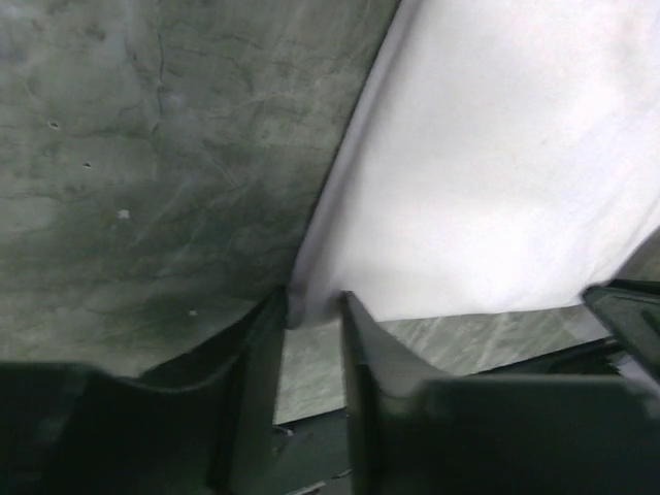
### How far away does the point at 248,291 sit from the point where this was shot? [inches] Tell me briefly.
The point at 248,291 is at a depth of 5.6 inches.

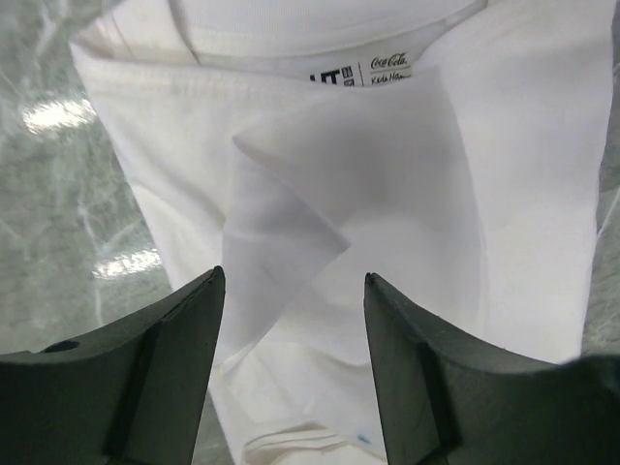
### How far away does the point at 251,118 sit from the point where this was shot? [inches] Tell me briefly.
The point at 251,118 is at a depth of 7.1 inches.

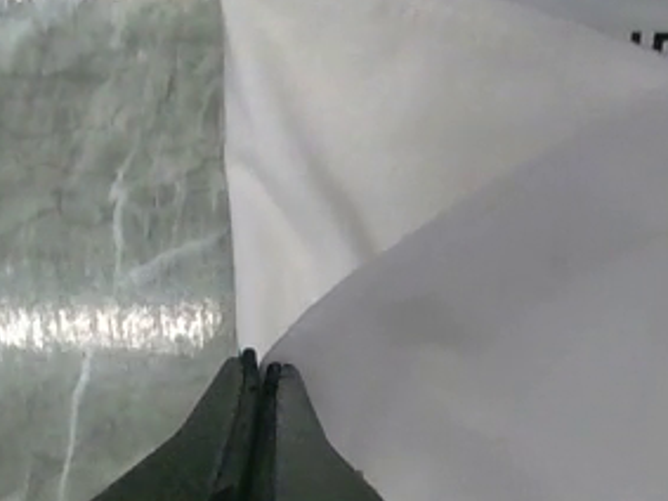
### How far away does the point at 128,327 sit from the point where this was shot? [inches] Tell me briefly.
The point at 128,327 is at a depth of 9.4 inches.

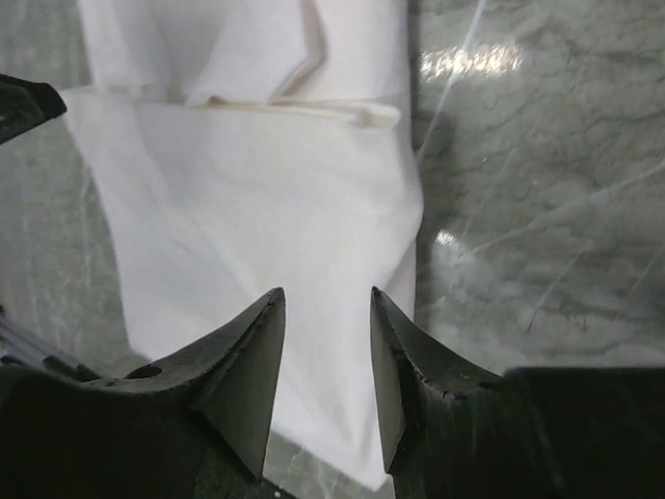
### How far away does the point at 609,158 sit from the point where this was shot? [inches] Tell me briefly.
The point at 609,158 is at a depth of 5.6 inches.

